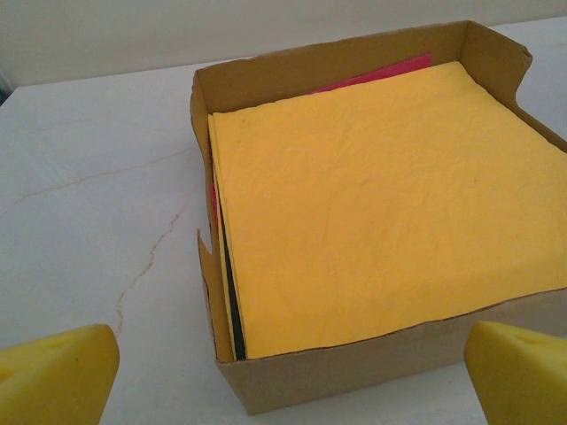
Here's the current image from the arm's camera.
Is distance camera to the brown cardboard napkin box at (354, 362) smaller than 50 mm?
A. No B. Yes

A. No

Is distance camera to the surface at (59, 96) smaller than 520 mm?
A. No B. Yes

B. Yes

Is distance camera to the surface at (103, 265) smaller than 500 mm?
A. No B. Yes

B. Yes

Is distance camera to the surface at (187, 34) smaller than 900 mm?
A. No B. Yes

B. Yes

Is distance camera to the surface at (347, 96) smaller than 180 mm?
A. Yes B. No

B. No

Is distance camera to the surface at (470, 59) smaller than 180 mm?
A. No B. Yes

A. No

